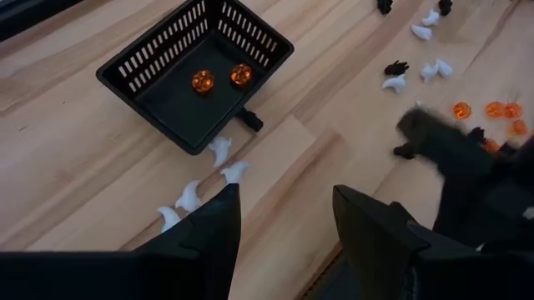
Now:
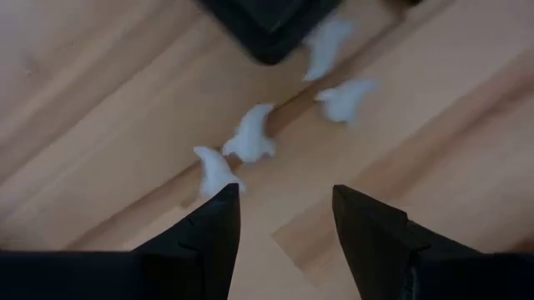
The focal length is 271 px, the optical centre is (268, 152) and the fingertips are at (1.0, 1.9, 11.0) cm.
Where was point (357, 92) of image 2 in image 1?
[241, 167]
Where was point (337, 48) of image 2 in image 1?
[228, 150]
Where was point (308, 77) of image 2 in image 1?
[215, 165]
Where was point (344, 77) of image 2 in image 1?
[233, 162]
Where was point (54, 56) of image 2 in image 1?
[75, 169]
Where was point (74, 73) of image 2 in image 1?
[86, 177]
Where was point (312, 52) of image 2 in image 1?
[215, 153]
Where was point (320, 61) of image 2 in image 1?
[220, 156]
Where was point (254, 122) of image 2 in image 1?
[191, 188]
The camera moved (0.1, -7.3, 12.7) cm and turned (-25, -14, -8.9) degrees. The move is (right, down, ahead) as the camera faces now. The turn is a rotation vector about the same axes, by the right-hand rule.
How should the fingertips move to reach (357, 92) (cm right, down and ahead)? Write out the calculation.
Same point in image 1: (241, 167)
Lens distortion: small
Corrected for the turn = (241, 167) rotated by (25, 14, 8.9) degrees = (317, 44)
Parallax in y = 44 - 92 = -48 px
Pixels from centre = 44 - 152 = -108 px
Depth = (focal length * move down - pixels from centre * move ahead) / parallax = (271 * (-7.3) - (-108) * 12.7) / (-48) = (-1978.3 - (-1371.6)) / (-48) = -606.7 / (-48) = 12.6 cm
Right of the camera = (x - centre x) * depth / focal length = (357 - 268) * 12.6 / 271 = 4.1 cm
Down from the camera = (y - centre y) * depth / focal length = (92 - 152) * 12.6 / 271 = -2.8 cm
From the fingertips = (right, down, depth) - fingertips = (4.1, -2.8, 12.6) - (1.0, 1.9, 11.0) = (3.1, -4.7, 1.6) cm
Between the fingers? no
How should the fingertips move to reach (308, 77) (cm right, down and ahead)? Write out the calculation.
Same point in image 1: (215, 165)
Lens distortion: small
Corrected for the turn = (215, 165) rotated by (25, 14, 8.9) degrees = (289, 38)
Parallax in y = 38 - 77 = -39 px
Pixels from centre = 38 - 152 = -114 px
Depth = (focal length * move down - pixels from centre * move ahead) / parallax = (271 * (-7.3) - (-114) * 12.7) / (-39) = (-1978.3 - (-1447.8)) / (-39) = -530.5 / (-39) = 13.6 cm
Right of the camera = (x - centre x) * depth / focal length = (308 - 268) * 13.6 / 271 = 2.0 cm
Down from the camera = (y - centre y) * depth / focal length = (77 - 152) * 13.6 / 271 = -3.8 cm
From the fingertips = (right, down, depth) - fingertips = (2.0, -3.8, 13.6) - (1.0, 1.9, 11.0) = (1.0, -5.7, 2.6) cm
Between the fingers? no
